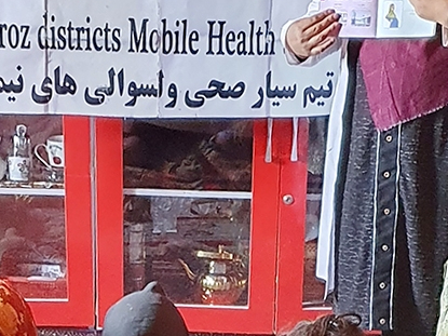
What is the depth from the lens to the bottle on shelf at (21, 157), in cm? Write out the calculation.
Opposite edges: (20, 124), (20, 183)
Actual span across the view ≈ 15.4 cm
Span in the image = 183 - 124 = 59 px
Focal length ≈ 880 px
Depth = focal length * actual span / span in the image = 880 * 15.4 / 59 = 229.7 cm
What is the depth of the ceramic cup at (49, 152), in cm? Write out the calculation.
Opposite edges: (54, 135), (54, 170)
Actual span across the view ≈ 9.1 cm
Span in the image = 170 - 135 = 35 px
Depth = focal length * actual span / span in the image = 880 * 9.1 / 35 = 228.8 cm
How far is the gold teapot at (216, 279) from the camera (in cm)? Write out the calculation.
Opposite edges: (180, 265), (246, 266)
Actual span across the view ≈ 17.6 cm
Span in the image = sqrt((246 - 180)^2 + (266 - 265)^2) = 66 px
Depth = focal length * actual span / span in the image = 880 * 17.6 / 66 = 234.7 cm
